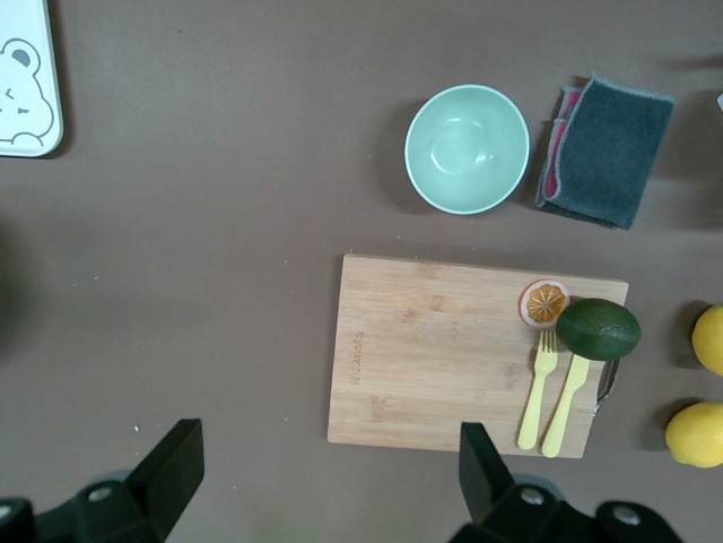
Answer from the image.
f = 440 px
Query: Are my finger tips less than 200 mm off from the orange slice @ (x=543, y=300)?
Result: no
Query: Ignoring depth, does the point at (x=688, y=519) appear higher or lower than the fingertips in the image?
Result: lower
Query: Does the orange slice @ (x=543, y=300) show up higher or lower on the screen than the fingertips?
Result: higher
